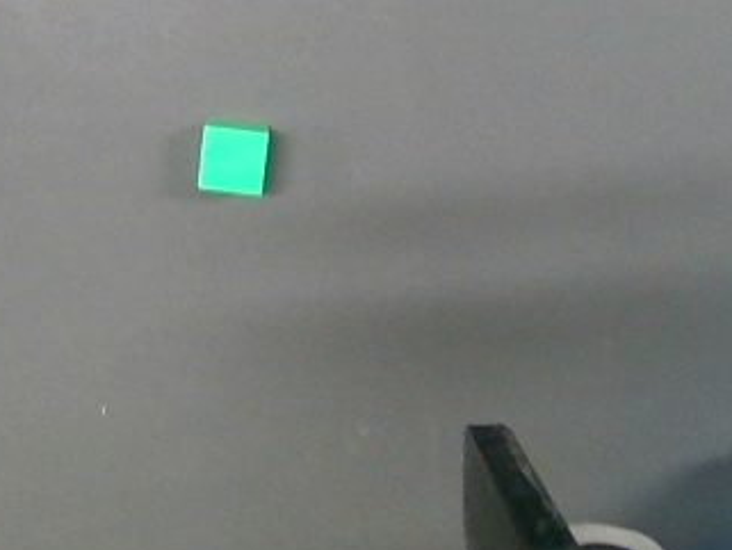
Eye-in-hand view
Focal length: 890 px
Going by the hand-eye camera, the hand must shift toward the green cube up.
